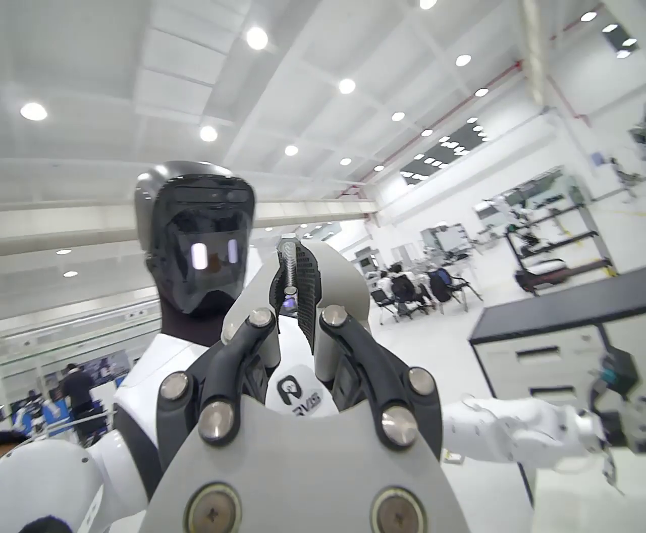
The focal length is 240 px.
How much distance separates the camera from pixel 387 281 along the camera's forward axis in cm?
422.2

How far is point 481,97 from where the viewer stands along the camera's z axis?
516.2 cm

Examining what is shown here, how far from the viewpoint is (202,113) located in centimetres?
331.0

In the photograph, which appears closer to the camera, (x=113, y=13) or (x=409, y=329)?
(x=113, y=13)

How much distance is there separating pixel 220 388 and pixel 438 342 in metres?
3.872

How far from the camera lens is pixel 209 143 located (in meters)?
3.824

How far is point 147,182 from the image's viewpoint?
0.986ft

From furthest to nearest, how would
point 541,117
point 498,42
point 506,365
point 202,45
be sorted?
1. point 541,117
2. point 498,42
3. point 202,45
4. point 506,365

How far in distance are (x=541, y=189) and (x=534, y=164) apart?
563 millimetres

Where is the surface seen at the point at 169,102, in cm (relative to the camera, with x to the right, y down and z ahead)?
(-174.6, -195.9, 297.1)

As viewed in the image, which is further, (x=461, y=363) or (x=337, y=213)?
(x=337, y=213)

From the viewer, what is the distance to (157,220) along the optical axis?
297 mm

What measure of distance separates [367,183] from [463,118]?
9.321ft

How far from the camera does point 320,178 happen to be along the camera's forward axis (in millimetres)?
6231

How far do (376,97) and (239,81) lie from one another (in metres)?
2.589

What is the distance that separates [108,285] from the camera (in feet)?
16.511

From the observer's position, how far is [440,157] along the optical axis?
240.71 inches

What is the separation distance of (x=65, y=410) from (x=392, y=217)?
305.70 inches

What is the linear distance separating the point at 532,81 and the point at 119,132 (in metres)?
7.431

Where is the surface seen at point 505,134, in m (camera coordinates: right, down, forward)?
(4.422, -2.768, 5.036)

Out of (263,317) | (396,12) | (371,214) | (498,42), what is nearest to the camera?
(263,317)

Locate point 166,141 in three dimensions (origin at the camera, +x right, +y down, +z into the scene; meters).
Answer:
(-2.062, -1.701, 3.465)

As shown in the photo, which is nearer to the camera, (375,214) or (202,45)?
(202,45)
